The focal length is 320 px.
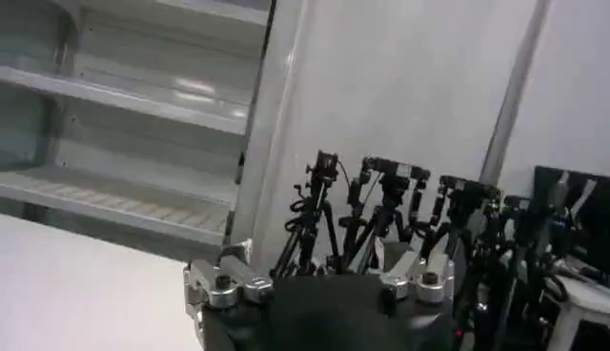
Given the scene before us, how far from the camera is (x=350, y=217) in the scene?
43.61 inches

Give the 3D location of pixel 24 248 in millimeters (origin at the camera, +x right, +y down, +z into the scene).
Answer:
(-513, 121, 563)

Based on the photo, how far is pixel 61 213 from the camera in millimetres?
1326

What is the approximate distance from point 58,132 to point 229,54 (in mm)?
821

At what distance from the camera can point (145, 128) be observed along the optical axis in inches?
53.29

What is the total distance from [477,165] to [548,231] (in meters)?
0.53

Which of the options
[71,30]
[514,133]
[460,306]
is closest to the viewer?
[460,306]

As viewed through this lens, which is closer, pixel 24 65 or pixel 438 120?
pixel 24 65

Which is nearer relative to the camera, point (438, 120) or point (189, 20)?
point (189, 20)

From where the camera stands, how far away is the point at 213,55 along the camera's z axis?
1.33 m

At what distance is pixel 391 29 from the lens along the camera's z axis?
1472mm

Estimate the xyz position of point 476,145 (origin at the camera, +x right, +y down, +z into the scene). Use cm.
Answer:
(82.9, -17.8, 155.5)

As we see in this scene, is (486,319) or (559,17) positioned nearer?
(486,319)

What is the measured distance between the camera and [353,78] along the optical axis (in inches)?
59.14

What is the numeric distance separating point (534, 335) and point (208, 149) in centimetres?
141.1

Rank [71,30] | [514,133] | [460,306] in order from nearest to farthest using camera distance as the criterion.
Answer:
[460,306], [71,30], [514,133]

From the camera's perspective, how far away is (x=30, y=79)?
3.240 ft

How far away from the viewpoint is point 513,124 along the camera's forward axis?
5.030 feet

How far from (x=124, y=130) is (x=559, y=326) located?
6.049ft

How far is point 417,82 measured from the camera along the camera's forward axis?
1507 mm

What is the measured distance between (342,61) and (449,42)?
512mm

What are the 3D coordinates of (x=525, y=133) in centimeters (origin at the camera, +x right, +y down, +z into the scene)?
(106.7, -23.8, 153.8)

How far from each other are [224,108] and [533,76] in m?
1.46
